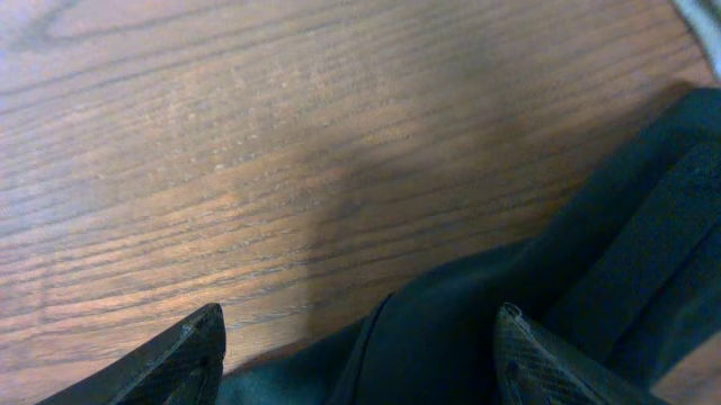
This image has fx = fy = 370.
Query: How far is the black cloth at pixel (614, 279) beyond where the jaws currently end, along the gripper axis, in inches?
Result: Around 0.9 in to go.
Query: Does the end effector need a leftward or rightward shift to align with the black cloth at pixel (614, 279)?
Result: It's right for the black cloth at pixel (614, 279).
